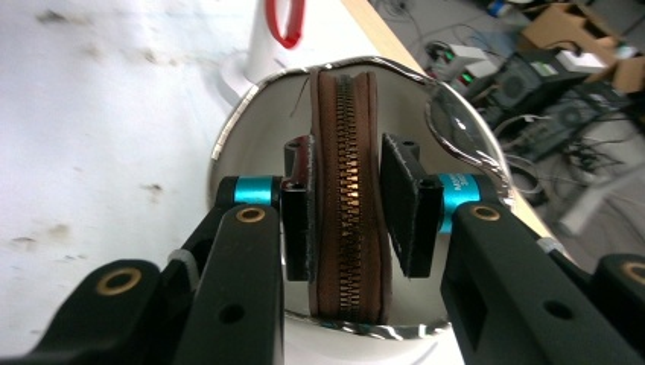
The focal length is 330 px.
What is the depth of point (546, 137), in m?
1.355
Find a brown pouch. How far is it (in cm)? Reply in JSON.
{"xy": [350, 283], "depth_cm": 9.5}
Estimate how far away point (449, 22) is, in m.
2.017
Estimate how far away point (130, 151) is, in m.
0.208
